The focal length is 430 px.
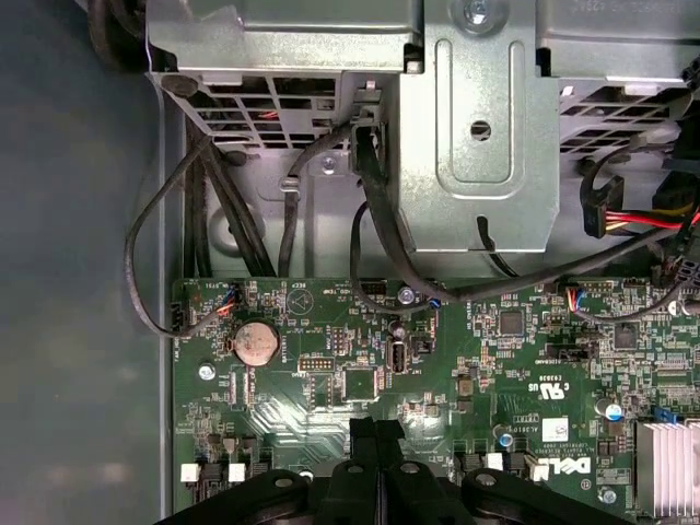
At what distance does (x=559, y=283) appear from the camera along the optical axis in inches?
7.85

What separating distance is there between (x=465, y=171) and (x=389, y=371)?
0.11m

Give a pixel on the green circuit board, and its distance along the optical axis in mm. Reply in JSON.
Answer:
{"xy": [327, 372], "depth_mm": 206}

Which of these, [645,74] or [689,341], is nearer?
[645,74]

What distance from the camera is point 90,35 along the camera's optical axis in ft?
0.43

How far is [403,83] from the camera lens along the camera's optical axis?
125mm

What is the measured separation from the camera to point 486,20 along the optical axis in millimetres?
126

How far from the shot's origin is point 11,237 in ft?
0.34

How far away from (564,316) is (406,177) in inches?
5.26

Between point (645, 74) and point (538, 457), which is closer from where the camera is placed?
point (645, 74)

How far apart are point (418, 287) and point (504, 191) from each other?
4.7 cm

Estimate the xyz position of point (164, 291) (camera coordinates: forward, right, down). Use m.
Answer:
(0.196, -0.084, 0.011)

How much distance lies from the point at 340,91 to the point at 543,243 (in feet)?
0.26

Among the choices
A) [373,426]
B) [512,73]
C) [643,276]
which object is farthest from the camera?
[643,276]

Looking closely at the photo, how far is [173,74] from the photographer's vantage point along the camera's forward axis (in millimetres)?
128

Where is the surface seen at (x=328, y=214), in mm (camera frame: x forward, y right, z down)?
(220, -11, -27)

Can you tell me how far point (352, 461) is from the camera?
0.12m

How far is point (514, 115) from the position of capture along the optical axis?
0.13m
